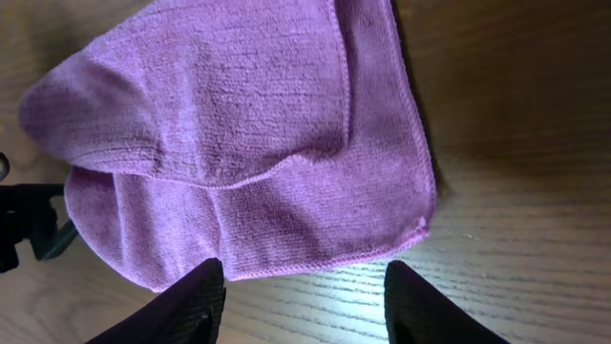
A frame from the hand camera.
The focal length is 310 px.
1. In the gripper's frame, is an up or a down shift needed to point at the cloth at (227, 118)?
Up.
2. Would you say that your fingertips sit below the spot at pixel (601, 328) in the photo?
No.
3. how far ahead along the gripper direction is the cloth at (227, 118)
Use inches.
Around 4.1 inches.
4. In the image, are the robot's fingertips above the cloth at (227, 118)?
No.
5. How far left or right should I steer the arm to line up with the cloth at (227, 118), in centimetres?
4.4 centimetres to the left.
